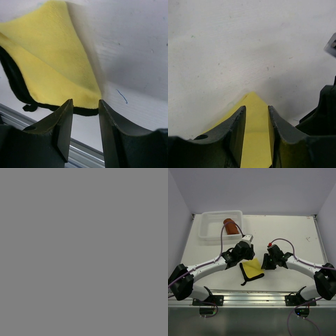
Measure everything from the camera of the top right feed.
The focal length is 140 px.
**Question:** How far forward of the tool tip is the towel located at x=254, y=140, along the tool axis? Give it in meters. Tell me briefly.
**Answer:** Approximately 0.013 m.

**Question:** If you want to line up with the towel located at x=254, y=140, is it a left or a right move? Tell me briefly.
**Answer:** Hmm, left.

